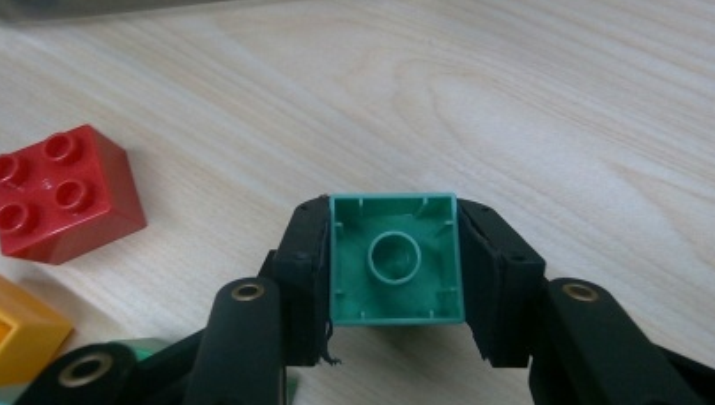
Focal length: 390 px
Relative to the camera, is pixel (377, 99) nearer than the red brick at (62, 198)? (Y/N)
N
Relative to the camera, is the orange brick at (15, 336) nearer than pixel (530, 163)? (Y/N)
Y
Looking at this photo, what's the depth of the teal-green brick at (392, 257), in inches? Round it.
The camera is 4 in from the teal-green brick at (392, 257).
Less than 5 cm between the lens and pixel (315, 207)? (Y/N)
N
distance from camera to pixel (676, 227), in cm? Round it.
Roughly 12 cm.
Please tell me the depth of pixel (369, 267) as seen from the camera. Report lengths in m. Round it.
Its depth is about 0.09 m.
